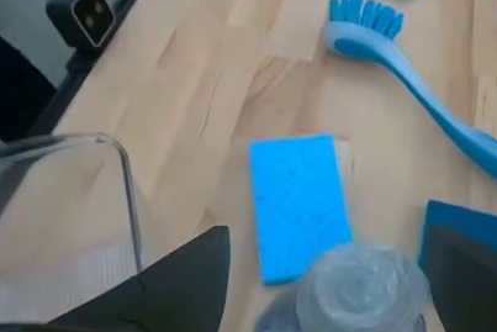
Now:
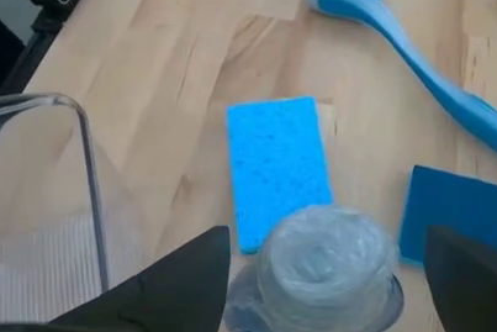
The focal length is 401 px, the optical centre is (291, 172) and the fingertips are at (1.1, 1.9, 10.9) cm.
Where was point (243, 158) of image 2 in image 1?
[265, 192]
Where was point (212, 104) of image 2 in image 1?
[235, 139]
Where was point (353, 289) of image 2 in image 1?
[390, 319]
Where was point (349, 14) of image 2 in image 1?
[364, 56]
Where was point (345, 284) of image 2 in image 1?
[384, 314]
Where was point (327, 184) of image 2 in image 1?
[345, 218]
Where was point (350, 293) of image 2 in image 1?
[387, 322]
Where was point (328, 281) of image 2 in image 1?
[368, 312]
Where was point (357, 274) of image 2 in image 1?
[393, 305]
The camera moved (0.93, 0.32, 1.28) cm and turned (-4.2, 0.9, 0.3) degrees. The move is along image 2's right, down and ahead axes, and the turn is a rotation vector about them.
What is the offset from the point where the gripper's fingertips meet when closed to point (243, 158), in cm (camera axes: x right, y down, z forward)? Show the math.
Match in image 1: (265, 192)
Lens distortion: small
Corrected for the turn = (265, 192) rotated by (4.2, -0.9, -0.3) degrees = (259, 163)
Parallax in x = 259 - 243 = 16 px
Pixels from centre = 259 - 291 = -32 px
Depth = (focal length * move right - pixels from centre * move ahead) / parallax = (401 * 0.93 - (-32) * 1.28) / 16 = (372.93 - (-40.96)) / 16 = 413.89 / 16 = 25.9 cm
Right of the camera = (x - centre x) * depth / focal length = (243 - 291) * 25.9 / 401 = -3.1 cm
Down from the camera = (y - centre y) * depth / focal length = (158 - 172) * 25.9 / 401 = -0.9 cm
From the fingertips = (right, down, depth) - fingertips = (-3.1, -0.9, 25.9) - (1.1, 1.9, 10.9) = (-4.2, -2.8, 15.0) cm
Between the fingers? no
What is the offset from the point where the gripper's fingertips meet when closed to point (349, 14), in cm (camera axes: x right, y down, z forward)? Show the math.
Match in image 1: (364, 56)
Lens distortion: small, but the parallax is too slight for a reliable depth
Depth: about 32.0 cm
Right of the camera = (x - centre x) * depth / focal length = (349 - 291) * 32.0 / 401 = 4.6 cm
Down from the camera = (y - centre y) * depth / focal length = (14 - 172) * 32.0 / 401 = -12.6 cm
From the fingertips = (right, down, depth) - fingertips = (4.6, -12.6, 32.0) - (1.1, 1.9, 10.9) = (3.5, -14.5, 21.1) cm
Between the fingers? no
